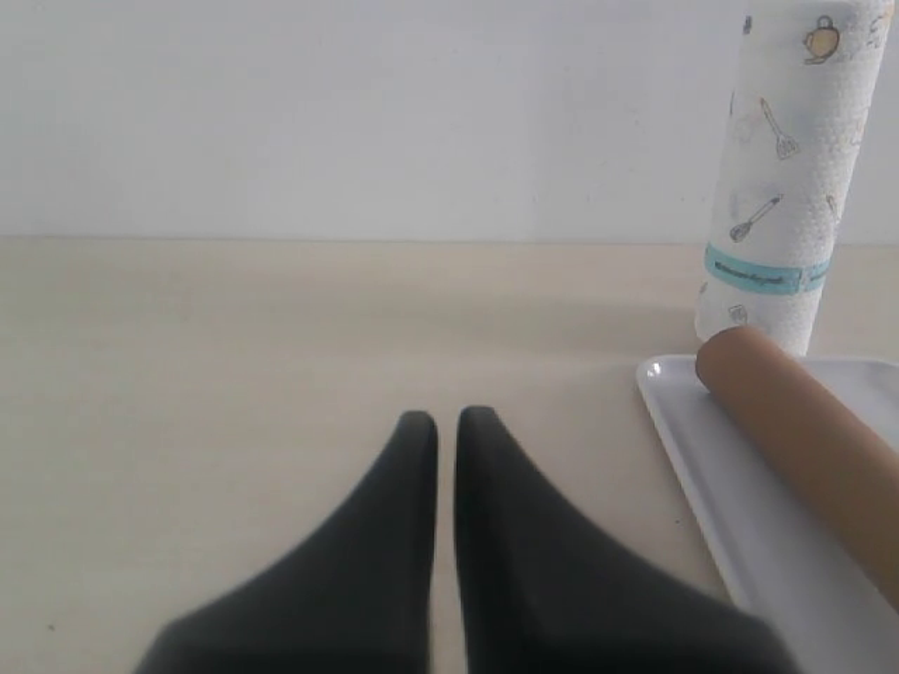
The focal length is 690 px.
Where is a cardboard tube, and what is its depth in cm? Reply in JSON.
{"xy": [835, 462], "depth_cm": 35.6}
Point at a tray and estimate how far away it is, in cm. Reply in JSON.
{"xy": [788, 575], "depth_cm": 33.8}
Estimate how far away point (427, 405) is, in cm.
46.0
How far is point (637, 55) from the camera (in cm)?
60.9
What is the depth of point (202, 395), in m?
0.471
